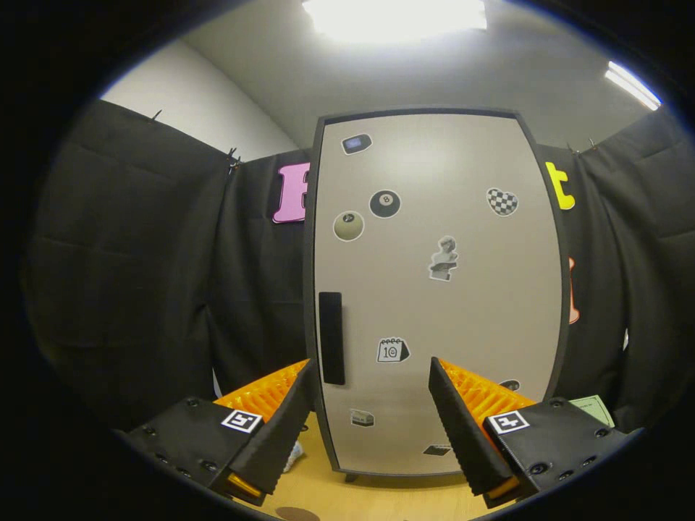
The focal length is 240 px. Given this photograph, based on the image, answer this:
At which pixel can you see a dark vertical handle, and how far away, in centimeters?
[331, 338], 26.8 centimeters

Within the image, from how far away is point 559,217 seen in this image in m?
0.22

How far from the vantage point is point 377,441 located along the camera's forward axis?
0.872 ft

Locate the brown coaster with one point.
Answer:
(297, 513)

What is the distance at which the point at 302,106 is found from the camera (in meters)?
1.85

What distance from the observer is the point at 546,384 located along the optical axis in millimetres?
194

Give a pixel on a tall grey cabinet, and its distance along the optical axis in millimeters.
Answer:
[439, 289], 269 millimeters

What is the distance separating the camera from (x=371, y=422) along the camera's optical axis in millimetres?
274

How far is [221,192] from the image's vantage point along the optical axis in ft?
3.54

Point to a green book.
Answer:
(591, 409)

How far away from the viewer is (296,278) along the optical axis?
830mm

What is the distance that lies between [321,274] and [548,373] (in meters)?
0.38

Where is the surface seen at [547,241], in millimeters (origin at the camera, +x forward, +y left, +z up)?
(224, -268, 32)

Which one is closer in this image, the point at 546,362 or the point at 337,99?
the point at 546,362

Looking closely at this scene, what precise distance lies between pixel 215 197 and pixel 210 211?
3.95 inches

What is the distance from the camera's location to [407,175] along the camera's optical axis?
0.985ft

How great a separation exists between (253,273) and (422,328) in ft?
2.61

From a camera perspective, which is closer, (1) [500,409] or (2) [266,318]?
(1) [500,409]

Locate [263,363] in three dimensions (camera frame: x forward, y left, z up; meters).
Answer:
(0.829, 0.365, -0.478)

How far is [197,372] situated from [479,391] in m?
1.23

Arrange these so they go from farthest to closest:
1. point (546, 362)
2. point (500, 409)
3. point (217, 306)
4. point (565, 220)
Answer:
point (217, 306) → point (565, 220) → point (546, 362) → point (500, 409)
